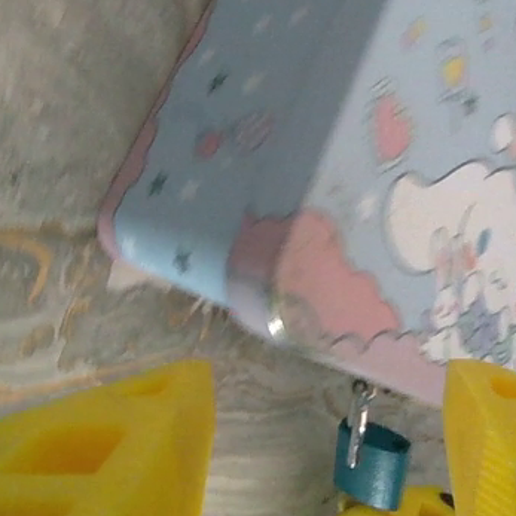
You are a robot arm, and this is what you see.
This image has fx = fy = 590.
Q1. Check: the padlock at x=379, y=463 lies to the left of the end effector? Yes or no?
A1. no

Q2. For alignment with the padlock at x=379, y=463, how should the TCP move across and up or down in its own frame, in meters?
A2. 0.020 to the right, 0.095 down

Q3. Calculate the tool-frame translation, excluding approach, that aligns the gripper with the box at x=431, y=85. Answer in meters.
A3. 0.025 to the right, 0.031 up

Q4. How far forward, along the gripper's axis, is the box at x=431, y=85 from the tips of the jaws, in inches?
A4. 2.4

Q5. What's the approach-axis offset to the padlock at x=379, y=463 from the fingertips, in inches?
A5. 2.3

